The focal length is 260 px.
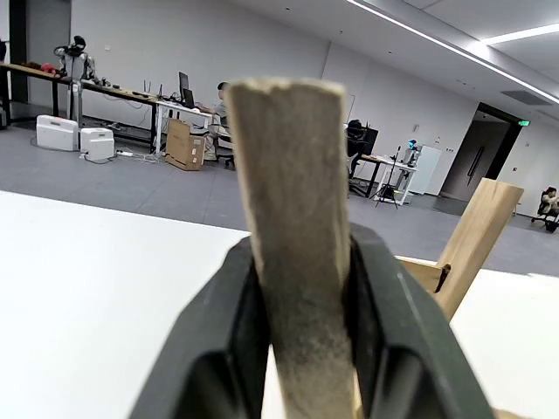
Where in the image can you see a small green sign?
[522,123]

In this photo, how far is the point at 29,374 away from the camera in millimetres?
207

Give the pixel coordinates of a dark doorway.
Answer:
(490, 145)

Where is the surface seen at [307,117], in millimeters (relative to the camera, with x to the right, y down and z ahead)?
(4, -23, 58)

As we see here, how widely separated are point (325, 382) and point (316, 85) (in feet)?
0.257

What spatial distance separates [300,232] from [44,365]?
28.1cm

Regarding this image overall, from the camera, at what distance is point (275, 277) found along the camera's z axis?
0.065 meters

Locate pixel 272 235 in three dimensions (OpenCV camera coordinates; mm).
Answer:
(-4, 3, 63)

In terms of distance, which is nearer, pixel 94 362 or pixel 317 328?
pixel 317 328

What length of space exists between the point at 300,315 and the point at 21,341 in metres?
0.296

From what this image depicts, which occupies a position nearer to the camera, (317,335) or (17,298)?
(317,335)

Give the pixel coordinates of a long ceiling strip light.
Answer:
[423,35]

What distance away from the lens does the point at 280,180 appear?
0.060 meters

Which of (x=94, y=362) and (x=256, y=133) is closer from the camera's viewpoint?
(x=256, y=133)

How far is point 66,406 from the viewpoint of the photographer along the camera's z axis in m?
0.195

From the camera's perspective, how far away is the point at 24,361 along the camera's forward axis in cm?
21.3

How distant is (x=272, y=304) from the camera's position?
0.068 meters

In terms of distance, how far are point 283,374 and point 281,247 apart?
0.041 m

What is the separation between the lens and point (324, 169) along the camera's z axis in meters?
0.060

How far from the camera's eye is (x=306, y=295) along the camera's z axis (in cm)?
6.7
